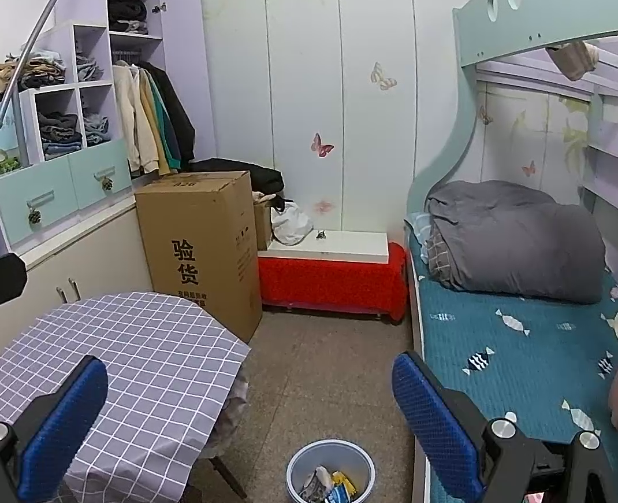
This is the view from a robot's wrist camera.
Compute the depth of the spot at (432, 38) in camera coordinates.
Answer: approximately 1.57 m
Compute the depth of the spot at (316, 262) in camera coordinates.
Answer: approximately 1.83 m
Compute the depth of the spot at (410, 325) in camera coordinates.
Answer: approximately 1.91 m
Compute the depth of the spot at (210, 188) in camera coordinates.
Answer: approximately 1.40 m
